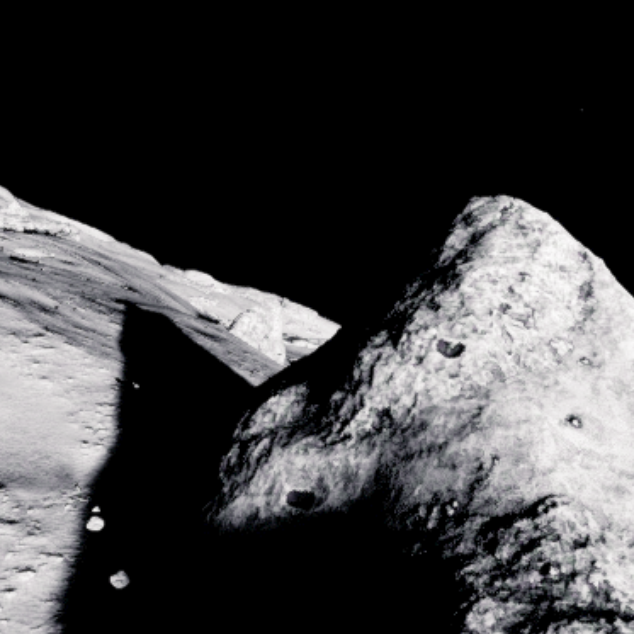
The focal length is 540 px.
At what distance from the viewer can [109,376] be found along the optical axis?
16.1ft

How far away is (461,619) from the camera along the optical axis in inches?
48.9

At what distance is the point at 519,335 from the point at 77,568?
2.52 m

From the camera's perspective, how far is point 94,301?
26.0 ft

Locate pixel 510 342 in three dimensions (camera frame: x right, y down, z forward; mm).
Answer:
(758, 106, 2056)

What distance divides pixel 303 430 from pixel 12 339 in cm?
374

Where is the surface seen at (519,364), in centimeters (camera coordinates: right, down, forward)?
(77, 19, 201)

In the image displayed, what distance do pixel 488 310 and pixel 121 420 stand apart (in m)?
3.22

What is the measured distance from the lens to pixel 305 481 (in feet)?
6.81

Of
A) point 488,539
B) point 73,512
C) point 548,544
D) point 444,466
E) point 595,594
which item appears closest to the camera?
point 595,594

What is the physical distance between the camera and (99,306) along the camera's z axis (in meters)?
7.79

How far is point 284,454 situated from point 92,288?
33.2 feet

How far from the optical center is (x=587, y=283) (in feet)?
7.39

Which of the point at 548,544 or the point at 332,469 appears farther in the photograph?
the point at 332,469

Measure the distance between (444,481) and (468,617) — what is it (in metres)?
0.50

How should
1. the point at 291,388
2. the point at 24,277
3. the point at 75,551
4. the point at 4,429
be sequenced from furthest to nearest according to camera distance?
the point at 24,277, the point at 4,429, the point at 75,551, the point at 291,388

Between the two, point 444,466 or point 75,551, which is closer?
point 444,466

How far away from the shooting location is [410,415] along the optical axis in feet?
6.55

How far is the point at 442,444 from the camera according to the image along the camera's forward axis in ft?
5.98

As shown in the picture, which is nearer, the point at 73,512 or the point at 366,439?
the point at 366,439

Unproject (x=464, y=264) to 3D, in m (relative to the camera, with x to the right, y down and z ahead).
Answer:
(0.66, -0.22, 2.35)

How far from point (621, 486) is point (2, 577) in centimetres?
279

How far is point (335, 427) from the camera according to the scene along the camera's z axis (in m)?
2.18
